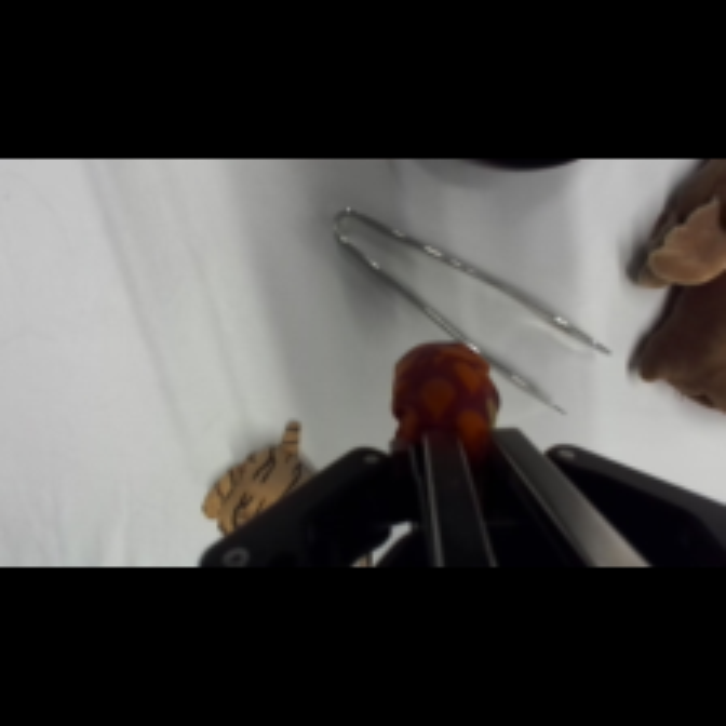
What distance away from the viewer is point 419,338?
1.042 feet

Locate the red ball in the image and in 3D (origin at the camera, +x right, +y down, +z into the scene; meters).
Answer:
(442, 393), at (0.025, 0.008, 0.125)

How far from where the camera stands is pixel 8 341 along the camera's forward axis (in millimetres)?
306

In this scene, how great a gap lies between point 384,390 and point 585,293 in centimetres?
17.9

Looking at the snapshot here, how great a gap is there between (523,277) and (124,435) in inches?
13.78

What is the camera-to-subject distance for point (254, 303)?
30.7 cm

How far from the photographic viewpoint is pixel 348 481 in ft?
0.334

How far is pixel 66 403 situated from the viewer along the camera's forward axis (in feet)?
1.046

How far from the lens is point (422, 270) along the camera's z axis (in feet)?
1.002

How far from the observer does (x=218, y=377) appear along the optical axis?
319 mm

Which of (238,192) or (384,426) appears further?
(384,426)

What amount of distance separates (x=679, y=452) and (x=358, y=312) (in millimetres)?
310

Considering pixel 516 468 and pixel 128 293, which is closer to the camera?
pixel 516 468

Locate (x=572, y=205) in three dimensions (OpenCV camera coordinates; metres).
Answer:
(0.158, -0.124, 0.299)

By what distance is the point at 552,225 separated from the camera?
0.988 ft

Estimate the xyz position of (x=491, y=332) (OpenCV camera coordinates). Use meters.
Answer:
(0.103, -0.029, 0.318)

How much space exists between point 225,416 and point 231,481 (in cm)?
5.3
